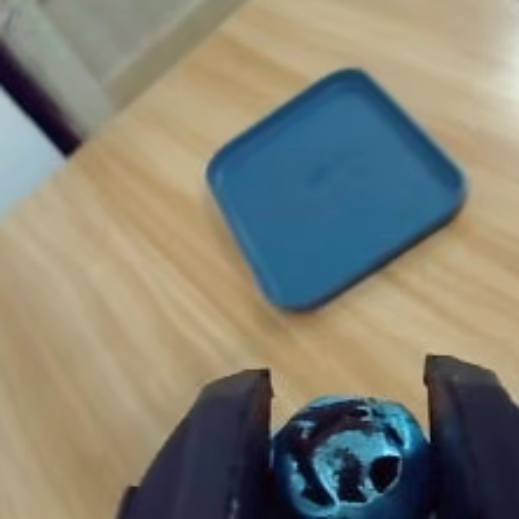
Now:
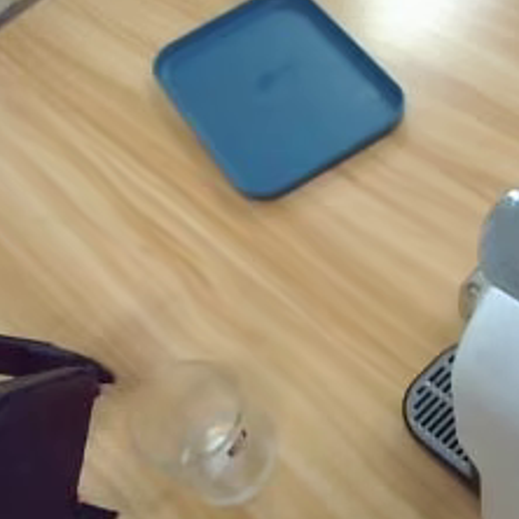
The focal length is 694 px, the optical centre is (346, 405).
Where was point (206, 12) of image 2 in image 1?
[267, 107]
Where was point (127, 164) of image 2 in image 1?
[172, 278]
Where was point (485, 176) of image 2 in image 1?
out of view
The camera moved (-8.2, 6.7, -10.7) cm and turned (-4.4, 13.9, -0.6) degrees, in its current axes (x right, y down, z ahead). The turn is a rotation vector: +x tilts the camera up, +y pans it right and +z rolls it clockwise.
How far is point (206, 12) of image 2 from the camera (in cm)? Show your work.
In image 1: (267, 107)
Lens distortion: small
Without the rotation = (267, 107) rotated by (4.4, -13.9, 0.6) degrees = (85, 19)
Parallax in x = 85 - 206 = -121 px
Pixels from centre = 85 - 346 = -261 px
Depth = (focal length × move right - pixels from centre × move ahead) / parallax = (694 × (-8.2) - (-261) × (-10.7)) / (-121) = (-5690.8 - 2792.7) / (-121) = -8483.5 / (-121) = 70.1 cm
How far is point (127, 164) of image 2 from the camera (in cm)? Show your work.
In image 1: (172, 278)
Lens distortion: small
Without the rotation = (172, 278) rotated by (4.4, -13.9, 0.6) degrees = (-26, 203)
Parallax in x = -26 - 127 = -153 px
Pixels from centre = -26 - 346 = -372 px
Depth = (focal length × move right - pixels from centre × move ahead) / parallax = (694 × (-8.2) - (-372) × (-10.7)) / (-153) = (-5690.8 - 3980.4) / (-153) = -9671.2 / (-153) = 63.2 cm
